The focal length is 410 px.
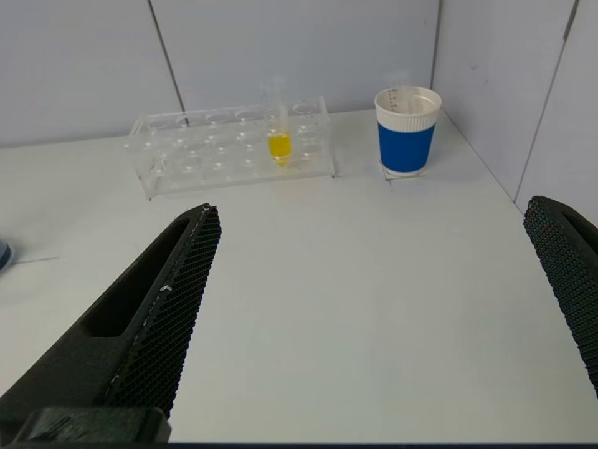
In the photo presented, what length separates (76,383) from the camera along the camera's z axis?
70 millimetres

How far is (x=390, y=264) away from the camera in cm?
39.6

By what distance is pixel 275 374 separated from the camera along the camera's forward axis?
0.326 metres

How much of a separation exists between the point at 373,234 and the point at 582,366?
0.221 m

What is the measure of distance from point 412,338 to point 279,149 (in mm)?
275

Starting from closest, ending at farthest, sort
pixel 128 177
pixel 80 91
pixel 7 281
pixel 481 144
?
pixel 7 281 < pixel 481 144 < pixel 128 177 < pixel 80 91

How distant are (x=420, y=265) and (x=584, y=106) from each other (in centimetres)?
19.7

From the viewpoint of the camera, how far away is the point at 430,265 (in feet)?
1.281

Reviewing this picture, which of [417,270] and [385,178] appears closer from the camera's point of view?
[417,270]

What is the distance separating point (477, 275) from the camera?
37.4 cm

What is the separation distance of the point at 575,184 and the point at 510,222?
3.73 inches

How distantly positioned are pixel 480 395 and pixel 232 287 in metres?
0.237

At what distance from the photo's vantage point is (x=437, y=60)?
61.5 centimetres

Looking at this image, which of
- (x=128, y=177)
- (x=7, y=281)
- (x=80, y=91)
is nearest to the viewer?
(x=7, y=281)

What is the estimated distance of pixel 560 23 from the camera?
0.328 m

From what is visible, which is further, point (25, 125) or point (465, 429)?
point (25, 125)

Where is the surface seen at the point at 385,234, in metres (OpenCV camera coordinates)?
(0.094, 0.011, 0.430)

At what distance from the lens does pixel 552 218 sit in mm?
103

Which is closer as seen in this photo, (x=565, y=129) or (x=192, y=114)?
(x=565, y=129)

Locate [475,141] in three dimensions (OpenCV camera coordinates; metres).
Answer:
(0.236, -0.110, 0.522)

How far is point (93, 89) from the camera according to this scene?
61.6 cm

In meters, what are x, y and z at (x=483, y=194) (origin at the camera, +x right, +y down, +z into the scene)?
(0.218, -0.035, 0.461)

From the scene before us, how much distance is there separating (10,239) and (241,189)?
26.2 centimetres
